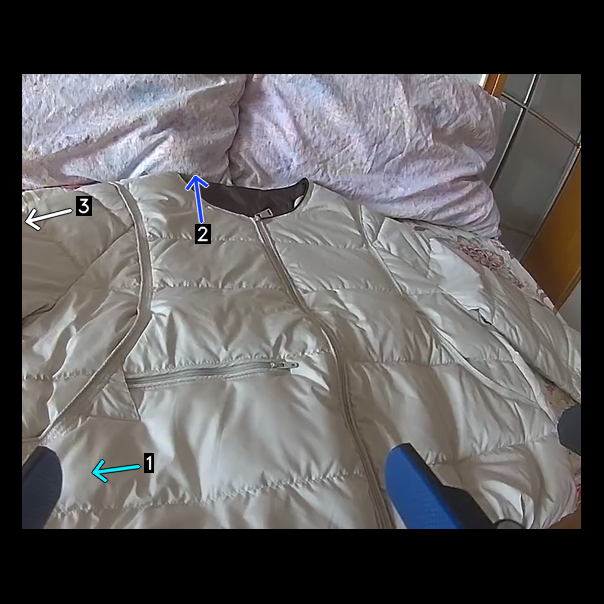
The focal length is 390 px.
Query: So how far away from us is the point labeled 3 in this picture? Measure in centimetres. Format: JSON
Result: {"value_cm": 34.4}
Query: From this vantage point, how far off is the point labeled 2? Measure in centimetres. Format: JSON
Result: {"value_cm": 51.9}
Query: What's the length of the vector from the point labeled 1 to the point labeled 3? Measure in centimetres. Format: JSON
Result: {"value_cm": 30.3}
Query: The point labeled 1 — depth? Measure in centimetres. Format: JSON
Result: {"value_cm": 19.0}
